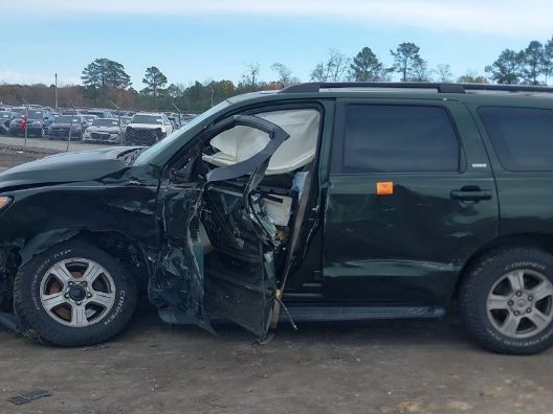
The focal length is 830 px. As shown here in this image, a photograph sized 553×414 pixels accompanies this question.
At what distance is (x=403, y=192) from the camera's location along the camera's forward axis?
5.90 meters

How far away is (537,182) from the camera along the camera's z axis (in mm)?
5986

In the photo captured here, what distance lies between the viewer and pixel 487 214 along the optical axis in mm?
5921

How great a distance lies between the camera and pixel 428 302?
6.04m

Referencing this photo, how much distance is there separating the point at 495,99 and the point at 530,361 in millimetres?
1945

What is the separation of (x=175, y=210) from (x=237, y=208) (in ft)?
1.51

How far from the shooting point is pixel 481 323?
5.96 m

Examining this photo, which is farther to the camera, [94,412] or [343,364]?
[343,364]

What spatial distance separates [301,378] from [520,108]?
2.61 metres

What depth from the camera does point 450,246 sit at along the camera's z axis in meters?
5.94

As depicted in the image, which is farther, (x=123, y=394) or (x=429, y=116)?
(x=429, y=116)

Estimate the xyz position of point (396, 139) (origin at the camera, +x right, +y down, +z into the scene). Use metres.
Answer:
(0.87, -0.49, 6.04)

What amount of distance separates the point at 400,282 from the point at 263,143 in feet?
4.65

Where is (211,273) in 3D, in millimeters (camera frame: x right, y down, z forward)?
(-479, 487, 6049)

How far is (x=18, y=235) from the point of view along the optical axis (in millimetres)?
5952

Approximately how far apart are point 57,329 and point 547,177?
3700 mm

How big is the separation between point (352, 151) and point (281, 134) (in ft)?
2.12

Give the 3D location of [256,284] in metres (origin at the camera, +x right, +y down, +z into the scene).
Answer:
(-0.14, 0.54, 5.70)

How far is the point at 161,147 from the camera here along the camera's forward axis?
6.22 meters

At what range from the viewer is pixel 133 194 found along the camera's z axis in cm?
593

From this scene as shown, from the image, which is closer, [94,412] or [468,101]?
[94,412]
